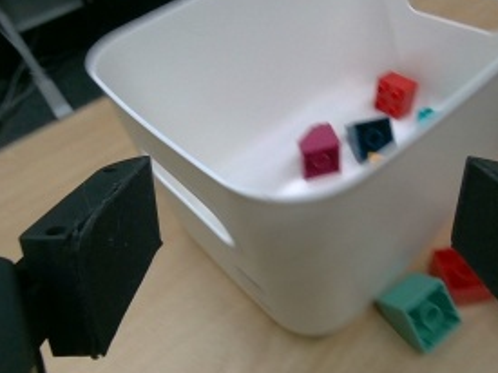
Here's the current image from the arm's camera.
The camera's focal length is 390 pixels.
Query: Is the teal brick near (421,308)'s width under 0.03 m?
Result: no
Query: Find the distance between the teal brick near (421,308) and the camera. Report lengths in m. Just the number.
Result: 0.228
Query: Work out how far the bin near (198,86) is from the camera's viewpoint. Report lengths in m. Just the number.
Result: 0.282
Query: Could you work out the distance between the bin near (198,86) and the teal brick near (421,308) in m? Just the number.
Result: 0.209
